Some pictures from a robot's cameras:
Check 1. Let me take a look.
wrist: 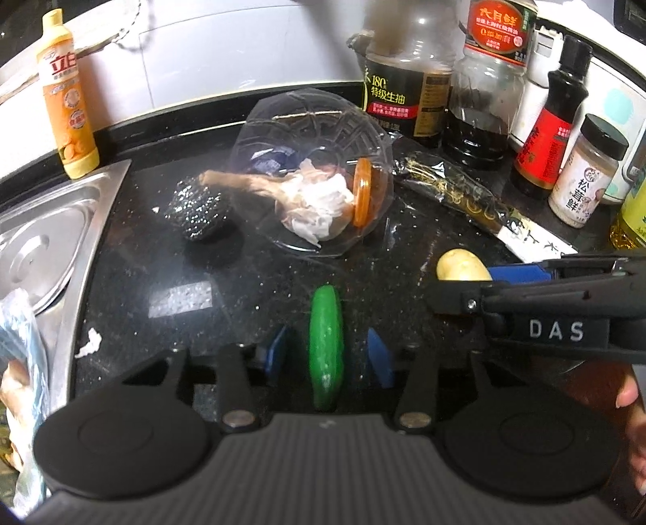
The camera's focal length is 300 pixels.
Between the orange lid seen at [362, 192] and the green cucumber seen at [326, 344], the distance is 3.6 in.
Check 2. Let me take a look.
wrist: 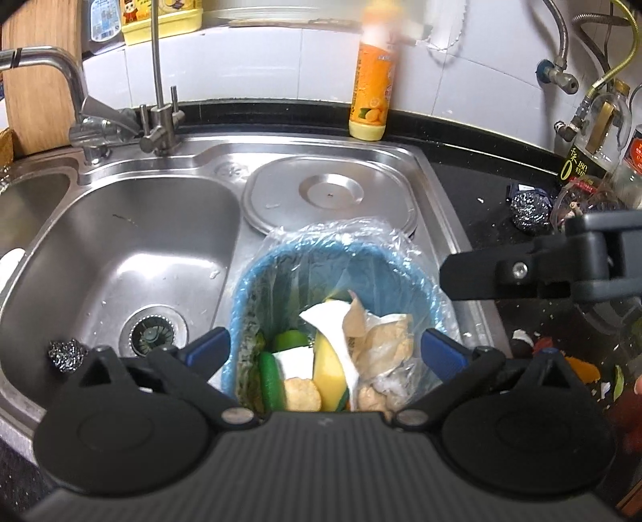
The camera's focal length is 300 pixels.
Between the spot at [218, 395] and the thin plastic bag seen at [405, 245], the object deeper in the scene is the thin plastic bag seen at [405, 245].
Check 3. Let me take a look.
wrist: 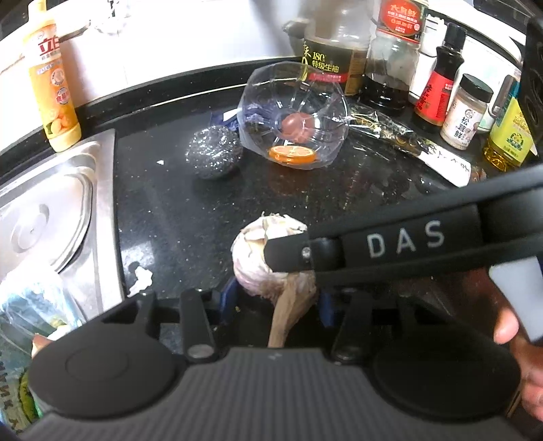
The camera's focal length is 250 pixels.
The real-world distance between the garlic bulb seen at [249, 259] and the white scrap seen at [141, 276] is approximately 3.8 in.
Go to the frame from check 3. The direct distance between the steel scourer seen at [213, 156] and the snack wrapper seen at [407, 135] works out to 9.2 in.
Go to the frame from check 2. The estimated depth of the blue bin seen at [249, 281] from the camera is 9.5 in.
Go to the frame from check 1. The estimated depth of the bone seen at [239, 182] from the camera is 6.6 in.
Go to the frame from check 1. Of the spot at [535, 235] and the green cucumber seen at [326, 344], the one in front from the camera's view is the green cucumber seen at [326, 344].
